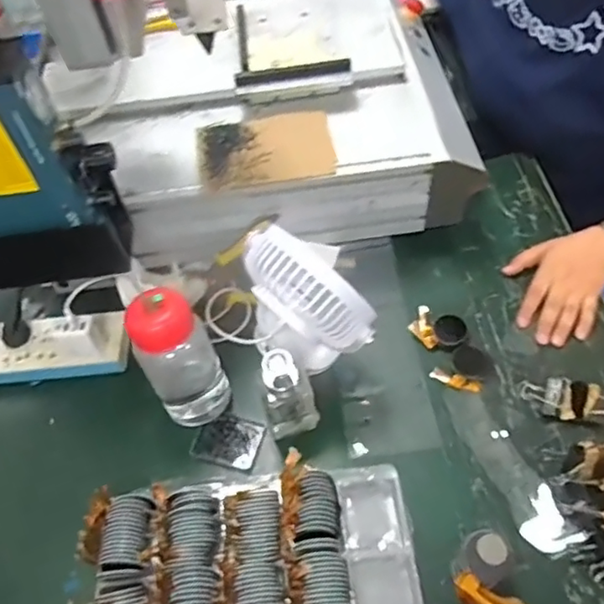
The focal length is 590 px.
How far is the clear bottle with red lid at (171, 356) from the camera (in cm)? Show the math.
Endpoints: (143, 291), (209, 422)
Physical span ≈ 15.8 cm
Apparent span = √((209 - 143)² + (422 - 291)²) = 147 px
Distance = focal length × physical span / apparent span = 590 × 15.8 / 147 = 63.4 cm
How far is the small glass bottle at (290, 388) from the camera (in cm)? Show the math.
Endpoints: (274, 348), (297, 433)
Physical span ≈ 9.4 cm
Apparent span = √((297 - 274)² + (433 - 348)²) = 88 px
Distance = focal length × physical span / apparent span = 590 × 9.4 / 88 = 63.0 cm
